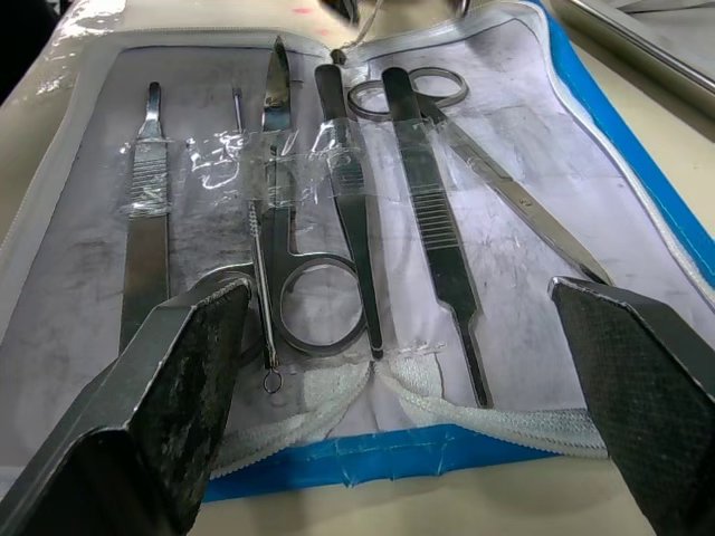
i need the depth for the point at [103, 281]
~104 millimetres.
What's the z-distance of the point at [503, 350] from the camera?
~94 millimetres.
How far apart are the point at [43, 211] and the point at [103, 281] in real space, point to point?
~28 millimetres.
